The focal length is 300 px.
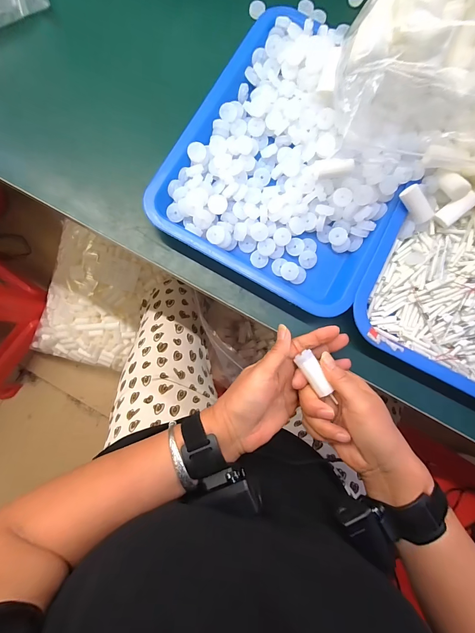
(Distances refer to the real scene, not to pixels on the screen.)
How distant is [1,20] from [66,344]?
720mm

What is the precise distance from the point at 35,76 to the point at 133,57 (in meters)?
0.128

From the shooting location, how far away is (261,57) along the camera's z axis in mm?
371

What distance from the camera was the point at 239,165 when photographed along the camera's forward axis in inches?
13.79

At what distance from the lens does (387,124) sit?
0.322 m

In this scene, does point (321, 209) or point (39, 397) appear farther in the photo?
point (39, 397)

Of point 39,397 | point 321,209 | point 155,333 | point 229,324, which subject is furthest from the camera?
point 39,397

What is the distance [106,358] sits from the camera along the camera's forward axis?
0.902m

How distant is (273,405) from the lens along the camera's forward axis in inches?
12.39

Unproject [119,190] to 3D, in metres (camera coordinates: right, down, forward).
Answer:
(-0.148, -0.158, 0.373)

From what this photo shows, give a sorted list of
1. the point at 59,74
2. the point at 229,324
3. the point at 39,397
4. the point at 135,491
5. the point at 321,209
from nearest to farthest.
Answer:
the point at 135,491
the point at 321,209
the point at 59,74
the point at 229,324
the point at 39,397

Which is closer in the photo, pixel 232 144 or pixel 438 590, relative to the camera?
pixel 438 590

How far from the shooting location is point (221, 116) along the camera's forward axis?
0.360m

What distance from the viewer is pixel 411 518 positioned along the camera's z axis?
27.1cm

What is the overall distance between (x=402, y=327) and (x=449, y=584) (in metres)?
0.236

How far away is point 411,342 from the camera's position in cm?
34.2

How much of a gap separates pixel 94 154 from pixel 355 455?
461 millimetres

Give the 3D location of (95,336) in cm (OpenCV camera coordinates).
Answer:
(-41.7, 5.8, 87.1)

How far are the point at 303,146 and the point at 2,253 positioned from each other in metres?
1.209

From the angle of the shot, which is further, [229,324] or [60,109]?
[229,324]

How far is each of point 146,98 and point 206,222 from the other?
0.213 meters

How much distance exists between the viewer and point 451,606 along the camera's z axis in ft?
0.827

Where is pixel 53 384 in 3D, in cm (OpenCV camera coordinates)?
(-65.3, 24.4, 105.3)
